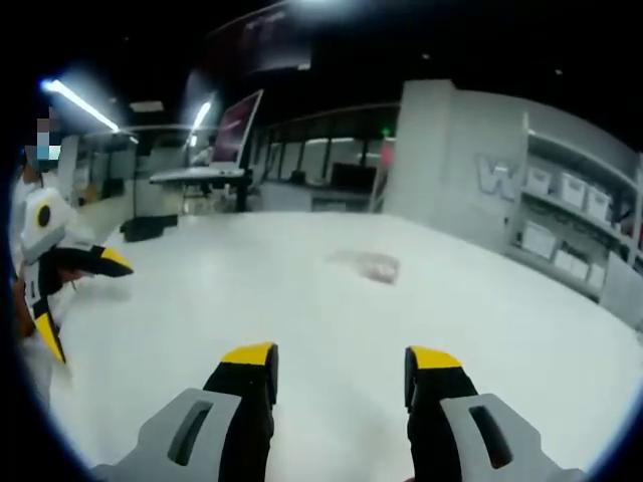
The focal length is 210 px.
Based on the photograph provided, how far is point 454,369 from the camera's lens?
0.072 m

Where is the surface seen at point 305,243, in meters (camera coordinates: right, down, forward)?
(-0.064, -0.015, 0.448)

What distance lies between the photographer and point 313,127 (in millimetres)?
3941

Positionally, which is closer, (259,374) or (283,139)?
(259,374)

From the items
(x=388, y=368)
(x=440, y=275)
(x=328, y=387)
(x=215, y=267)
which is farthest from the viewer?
(x=440, y=275)

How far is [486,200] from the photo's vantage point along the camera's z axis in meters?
2.046

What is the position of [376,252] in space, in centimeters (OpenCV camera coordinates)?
(8.9, 0.4, 47.3)

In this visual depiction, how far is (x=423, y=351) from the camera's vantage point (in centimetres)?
9.1

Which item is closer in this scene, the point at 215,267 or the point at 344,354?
the point at 344,354

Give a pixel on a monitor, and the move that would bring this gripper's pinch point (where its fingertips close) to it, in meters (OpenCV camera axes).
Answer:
(235, 126), offset (-0.327, -0.447, 0.403)

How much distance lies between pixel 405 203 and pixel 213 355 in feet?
8.921

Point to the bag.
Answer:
(373, 265)

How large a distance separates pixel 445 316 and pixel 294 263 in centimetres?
24.1

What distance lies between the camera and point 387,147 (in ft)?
8.519

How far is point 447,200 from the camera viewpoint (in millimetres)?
2375

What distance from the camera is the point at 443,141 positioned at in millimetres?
2122

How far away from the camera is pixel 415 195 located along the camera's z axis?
2482mm

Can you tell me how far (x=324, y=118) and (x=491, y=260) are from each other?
4246 millimetres

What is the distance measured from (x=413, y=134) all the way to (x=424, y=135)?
154mm
